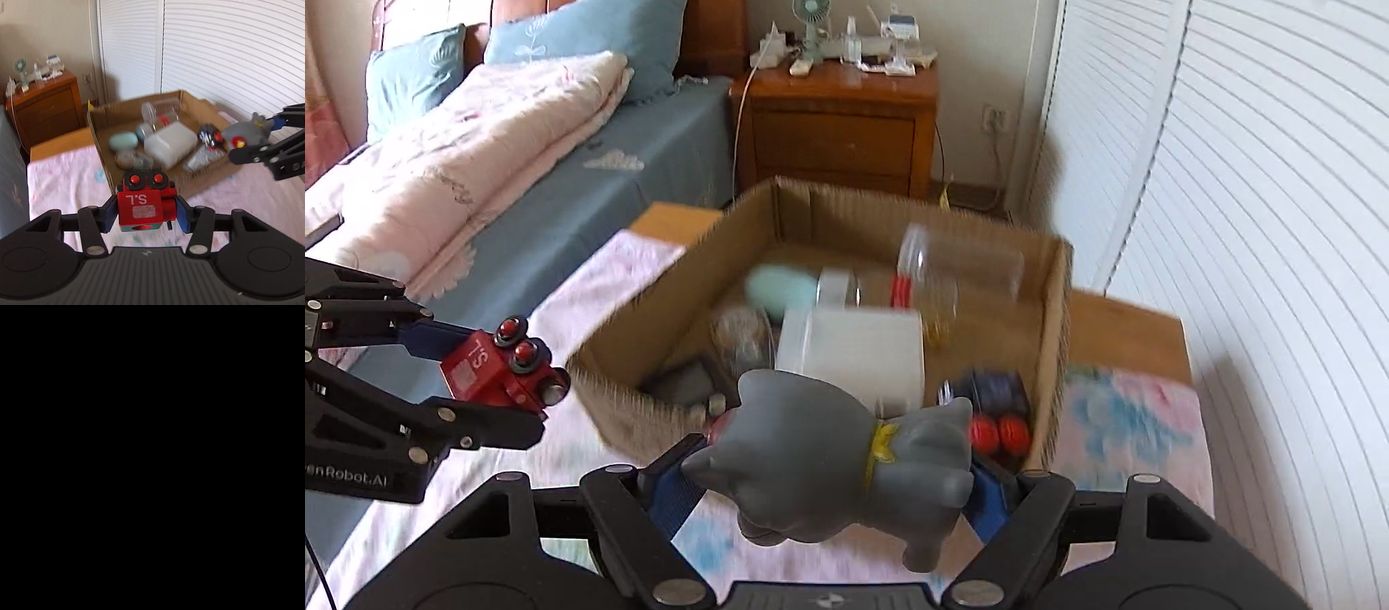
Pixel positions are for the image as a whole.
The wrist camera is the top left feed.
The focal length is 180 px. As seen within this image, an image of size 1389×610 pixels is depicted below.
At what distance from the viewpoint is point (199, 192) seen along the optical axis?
0.951 ft

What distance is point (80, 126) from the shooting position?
45.73 inches

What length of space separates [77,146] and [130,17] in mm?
863

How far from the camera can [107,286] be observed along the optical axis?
4.0 cm

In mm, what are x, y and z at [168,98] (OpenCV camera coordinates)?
(42, -137, 429)

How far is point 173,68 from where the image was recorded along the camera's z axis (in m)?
0.72

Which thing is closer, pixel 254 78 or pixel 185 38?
pixel 254 78

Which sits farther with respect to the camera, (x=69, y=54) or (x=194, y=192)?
(x=69, y=54)

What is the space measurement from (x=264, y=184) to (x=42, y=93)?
42.89 inches

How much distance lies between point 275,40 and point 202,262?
573 mm

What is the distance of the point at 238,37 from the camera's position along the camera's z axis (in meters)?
0.42

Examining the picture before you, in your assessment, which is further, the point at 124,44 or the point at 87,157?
the point at 124,44

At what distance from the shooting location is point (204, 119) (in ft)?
1.30

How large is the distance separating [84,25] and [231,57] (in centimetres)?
118.8

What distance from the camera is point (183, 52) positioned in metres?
0.64

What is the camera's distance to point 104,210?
0.10 metres

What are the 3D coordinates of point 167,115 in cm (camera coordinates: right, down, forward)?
(3.2, -7.9, 36.6)

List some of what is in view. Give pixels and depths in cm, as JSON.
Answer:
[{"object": "box", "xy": [102, 136], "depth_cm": 38.7}, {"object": "red train", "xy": [145, 201], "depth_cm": 13.2}, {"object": "grey toy", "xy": [246, 133], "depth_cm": 17.7}, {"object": "white bottle", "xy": [170, 145], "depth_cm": 29.8}, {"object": "teal case", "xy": [123, 142], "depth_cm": 33.9}, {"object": "pink floral cloth", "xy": [62, 173], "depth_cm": 32.0}]
